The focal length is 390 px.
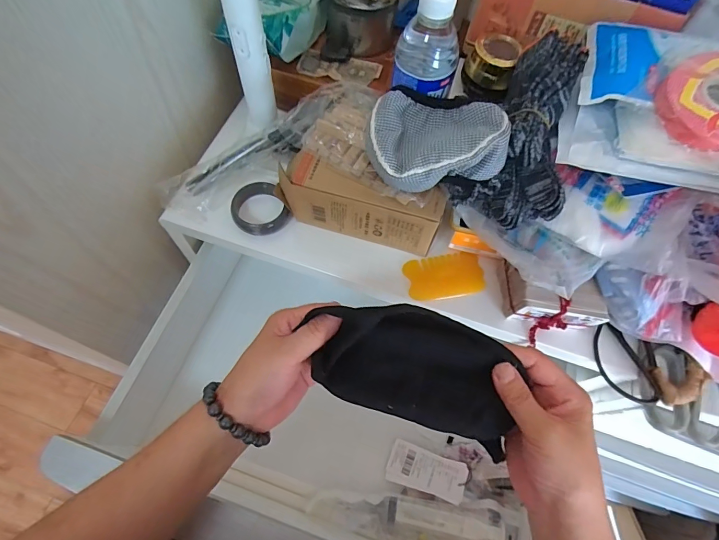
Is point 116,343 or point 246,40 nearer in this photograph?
point 246,40

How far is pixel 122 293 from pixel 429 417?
424 mm

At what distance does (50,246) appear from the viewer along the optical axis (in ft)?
1.195

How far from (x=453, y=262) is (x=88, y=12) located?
0.429 metres

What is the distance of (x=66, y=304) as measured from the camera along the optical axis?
16.71 inches

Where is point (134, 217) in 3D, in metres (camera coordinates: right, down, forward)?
(-0.270, -0.063, 0.464)

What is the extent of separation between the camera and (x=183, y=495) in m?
0.294

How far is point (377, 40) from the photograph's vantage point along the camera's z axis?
1.690 ft

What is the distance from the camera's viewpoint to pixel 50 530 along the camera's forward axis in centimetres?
26.4

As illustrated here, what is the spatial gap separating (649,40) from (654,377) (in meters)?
0.330

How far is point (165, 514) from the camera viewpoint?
0.291 metres

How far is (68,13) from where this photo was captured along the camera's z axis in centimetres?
31.8

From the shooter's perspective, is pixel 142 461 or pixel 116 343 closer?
pixel 142 461

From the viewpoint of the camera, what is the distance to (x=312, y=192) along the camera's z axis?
1.373 ft

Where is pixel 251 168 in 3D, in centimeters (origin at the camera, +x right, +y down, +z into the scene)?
(-13.1, -12.3, 46.9)

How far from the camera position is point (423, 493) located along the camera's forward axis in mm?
496

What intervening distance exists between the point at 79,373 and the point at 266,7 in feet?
4.546

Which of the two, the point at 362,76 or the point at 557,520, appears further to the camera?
the point at 362,76

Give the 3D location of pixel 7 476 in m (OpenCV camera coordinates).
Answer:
(-1.125, 0.659, 1.237)

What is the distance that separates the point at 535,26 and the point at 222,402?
0.494 meters

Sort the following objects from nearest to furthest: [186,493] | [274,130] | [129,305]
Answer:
1. [186,493]
2. [274,130]
3. [129,305]

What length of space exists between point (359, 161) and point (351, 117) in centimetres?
5.3

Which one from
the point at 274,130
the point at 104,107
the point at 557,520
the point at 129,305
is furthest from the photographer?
the point at 129,305
